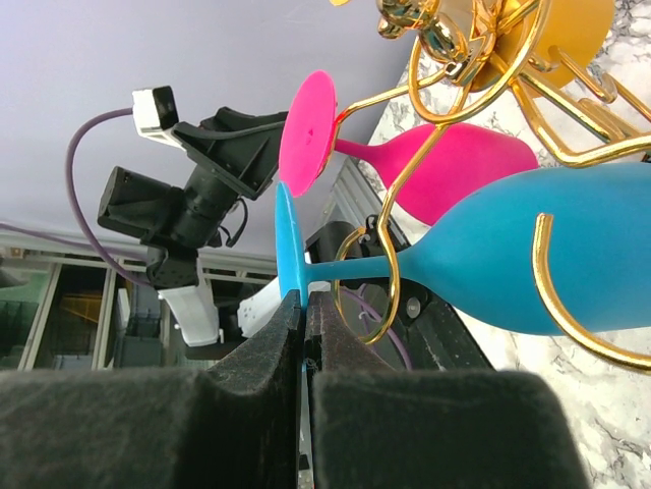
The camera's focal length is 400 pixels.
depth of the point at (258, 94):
69.2 centimeters
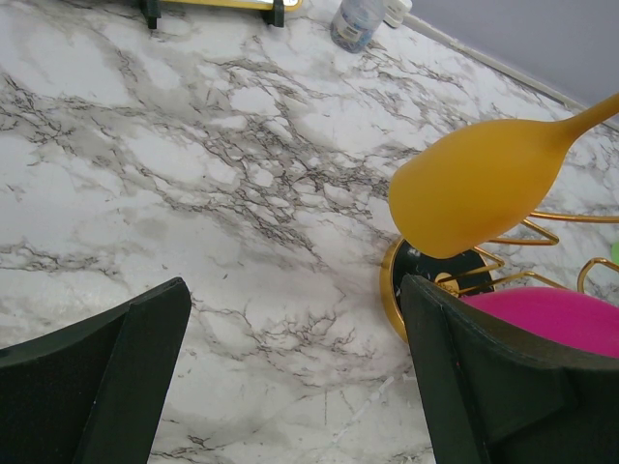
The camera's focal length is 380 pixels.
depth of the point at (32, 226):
31.2 centimeters
